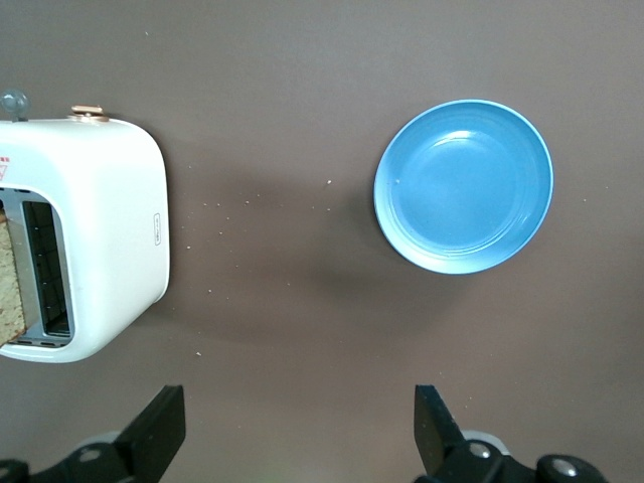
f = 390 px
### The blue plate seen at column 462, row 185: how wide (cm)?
roughly 19.8 cm

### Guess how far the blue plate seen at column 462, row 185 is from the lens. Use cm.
roughly 45.4 cm

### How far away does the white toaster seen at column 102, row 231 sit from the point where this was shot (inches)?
roughly 13.6 in

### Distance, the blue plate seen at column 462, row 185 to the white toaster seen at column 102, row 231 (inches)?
roughly 14.9 in

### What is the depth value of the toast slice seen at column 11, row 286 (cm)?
roughly 34.3 cm

